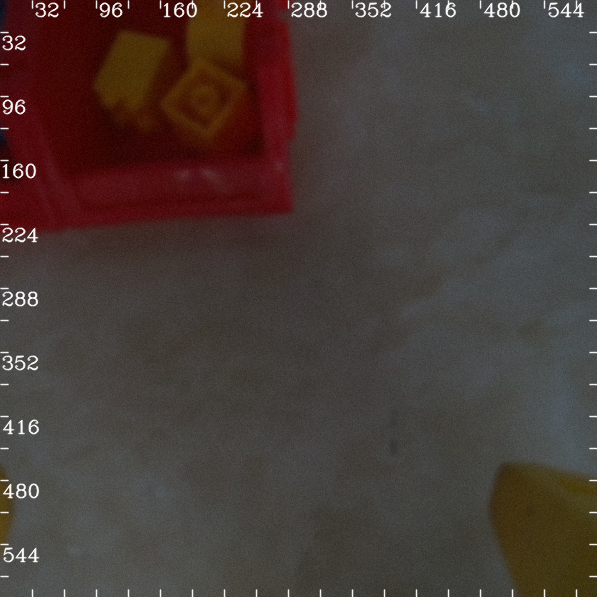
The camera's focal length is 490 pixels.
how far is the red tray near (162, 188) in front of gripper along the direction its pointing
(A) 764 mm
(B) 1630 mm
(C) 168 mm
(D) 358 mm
(C)
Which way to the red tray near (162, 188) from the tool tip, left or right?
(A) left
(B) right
(A)
